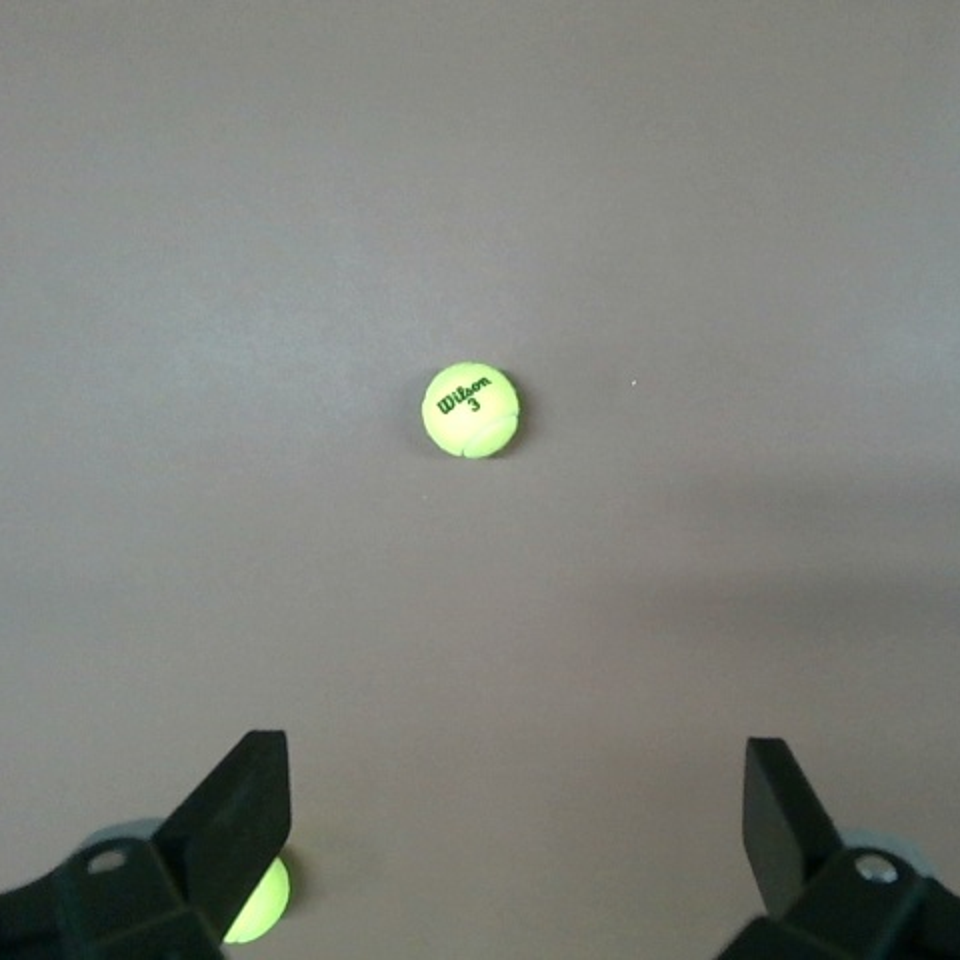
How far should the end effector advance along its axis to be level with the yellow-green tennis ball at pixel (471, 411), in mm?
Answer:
The yellow-green tennis ball at pixel (471, 411): 377mm.
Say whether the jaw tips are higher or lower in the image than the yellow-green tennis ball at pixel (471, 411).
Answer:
In the image, the jaw tips appear lower than the yellow-green tennis ball at pixel (471, 411).
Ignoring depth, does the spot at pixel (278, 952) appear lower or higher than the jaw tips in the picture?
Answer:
In the picture, the spot at pixel (278, 952) appears lower than the jaw tips.
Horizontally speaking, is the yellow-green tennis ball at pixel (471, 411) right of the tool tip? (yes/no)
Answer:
no
